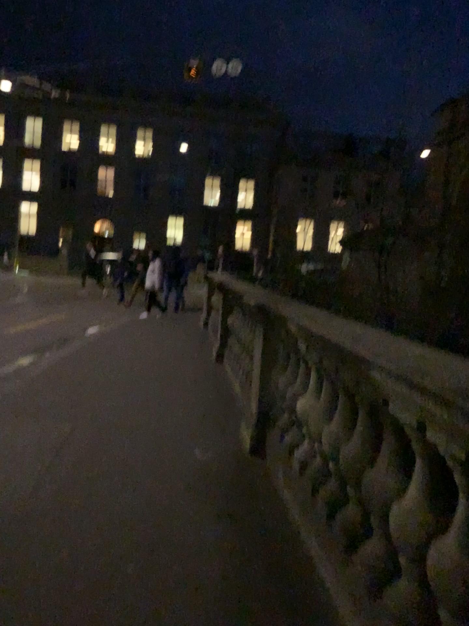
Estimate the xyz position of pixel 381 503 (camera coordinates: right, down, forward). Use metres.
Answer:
(0.52, 0.70, 1.85)

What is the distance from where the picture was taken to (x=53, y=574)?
7.34 feet

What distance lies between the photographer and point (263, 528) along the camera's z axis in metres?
2.71

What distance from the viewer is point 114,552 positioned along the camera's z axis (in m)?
2.42

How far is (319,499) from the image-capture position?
2.48 metres

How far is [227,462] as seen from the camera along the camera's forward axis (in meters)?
3.63

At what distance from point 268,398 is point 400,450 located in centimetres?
189

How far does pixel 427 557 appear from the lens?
1.38m

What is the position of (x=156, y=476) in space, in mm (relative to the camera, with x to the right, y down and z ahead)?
(-490, 1081, 3324)

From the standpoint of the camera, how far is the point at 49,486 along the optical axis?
10.3 ft

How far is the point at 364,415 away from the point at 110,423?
2.78m

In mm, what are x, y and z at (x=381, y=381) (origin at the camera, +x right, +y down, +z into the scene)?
(425, 217, 1510)

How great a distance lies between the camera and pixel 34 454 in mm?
3623

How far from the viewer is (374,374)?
153 centimetres

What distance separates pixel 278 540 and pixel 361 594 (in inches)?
31.7

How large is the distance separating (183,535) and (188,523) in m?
0.13
